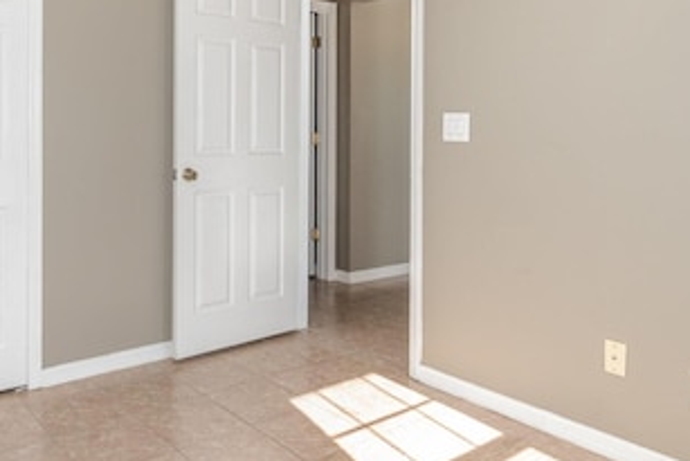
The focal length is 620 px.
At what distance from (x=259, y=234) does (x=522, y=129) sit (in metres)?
1.52

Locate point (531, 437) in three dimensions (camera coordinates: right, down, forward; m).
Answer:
(0.70, 0.82, 2.82)

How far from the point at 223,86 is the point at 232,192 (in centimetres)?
59

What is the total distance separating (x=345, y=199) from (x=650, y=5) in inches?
120

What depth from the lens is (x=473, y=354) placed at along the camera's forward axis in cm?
310

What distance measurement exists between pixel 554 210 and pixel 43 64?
7.68 feet

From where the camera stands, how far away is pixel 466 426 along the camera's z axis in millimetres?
2855

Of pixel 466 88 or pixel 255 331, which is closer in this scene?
pixel 466 88

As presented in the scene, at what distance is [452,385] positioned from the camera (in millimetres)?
3178

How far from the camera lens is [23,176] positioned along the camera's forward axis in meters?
2.66

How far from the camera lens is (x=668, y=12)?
2.43 metres

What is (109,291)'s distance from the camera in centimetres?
305

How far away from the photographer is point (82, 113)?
2825 mm

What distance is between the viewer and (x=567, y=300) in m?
2.79

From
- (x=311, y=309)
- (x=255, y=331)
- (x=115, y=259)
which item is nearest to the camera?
(x=115, y=259)

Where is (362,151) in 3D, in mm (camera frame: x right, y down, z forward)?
(105, -670, 5284)

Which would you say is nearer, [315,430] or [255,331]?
[315,430]

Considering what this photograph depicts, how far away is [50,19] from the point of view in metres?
2.65

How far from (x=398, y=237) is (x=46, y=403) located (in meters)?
3.57

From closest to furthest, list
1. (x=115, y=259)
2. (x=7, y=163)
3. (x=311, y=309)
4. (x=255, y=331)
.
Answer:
(x=7, y=163) → (x=115, y=259) → (x=255, y=331) → (x=311, y=309)

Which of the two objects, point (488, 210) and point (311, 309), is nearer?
point (488, 210)

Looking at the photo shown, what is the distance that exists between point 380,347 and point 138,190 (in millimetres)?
1659

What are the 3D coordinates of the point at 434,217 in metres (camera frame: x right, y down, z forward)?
(0.40, -0.08, 3.15)
